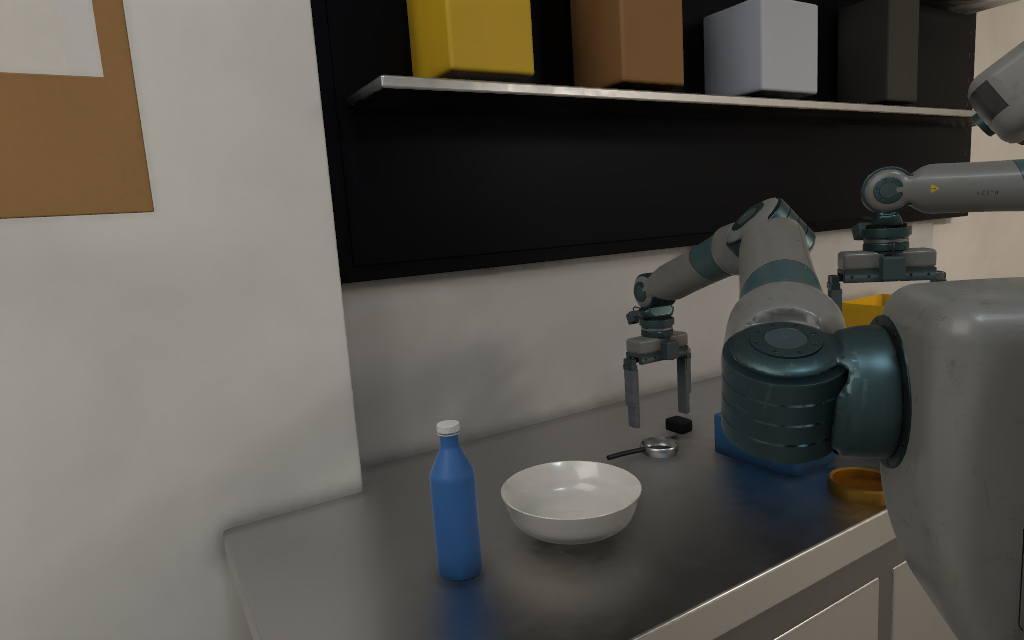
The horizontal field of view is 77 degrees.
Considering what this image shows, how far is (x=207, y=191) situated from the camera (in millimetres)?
1033

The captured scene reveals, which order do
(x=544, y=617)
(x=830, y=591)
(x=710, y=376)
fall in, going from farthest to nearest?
(x=710, y=376) → (x=830, y=591) → (x=544, y=617)

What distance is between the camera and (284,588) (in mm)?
902

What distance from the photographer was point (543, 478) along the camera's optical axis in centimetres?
110.1

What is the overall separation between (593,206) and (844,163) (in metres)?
1.02

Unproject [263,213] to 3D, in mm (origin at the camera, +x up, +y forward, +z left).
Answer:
(180, 1080, 420)

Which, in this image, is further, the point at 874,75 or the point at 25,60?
the point at 874,75

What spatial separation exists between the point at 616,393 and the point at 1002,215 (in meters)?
2.25

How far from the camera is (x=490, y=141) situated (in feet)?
4.52

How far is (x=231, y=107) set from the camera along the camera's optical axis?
1040 mm

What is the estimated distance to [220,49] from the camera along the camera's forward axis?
1.02 m

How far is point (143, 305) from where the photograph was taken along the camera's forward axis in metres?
1.00

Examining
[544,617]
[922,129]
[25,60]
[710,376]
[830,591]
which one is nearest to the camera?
[544,617]

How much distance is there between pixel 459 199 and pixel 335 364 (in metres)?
0.44

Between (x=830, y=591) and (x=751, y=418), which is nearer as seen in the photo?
(x=751, y=418)

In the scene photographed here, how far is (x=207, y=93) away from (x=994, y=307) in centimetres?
106.3

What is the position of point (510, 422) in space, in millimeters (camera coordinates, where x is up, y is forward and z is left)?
(-243, 1518, 4)

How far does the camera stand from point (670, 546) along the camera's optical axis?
3.101ft

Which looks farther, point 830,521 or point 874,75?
point 874,75

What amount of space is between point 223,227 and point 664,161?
42.49 inches

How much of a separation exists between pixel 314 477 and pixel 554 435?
0.54 metres

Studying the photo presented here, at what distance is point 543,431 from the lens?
149.4 cm

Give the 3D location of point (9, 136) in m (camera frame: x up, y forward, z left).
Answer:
(0.257, 0.896, 0.704)
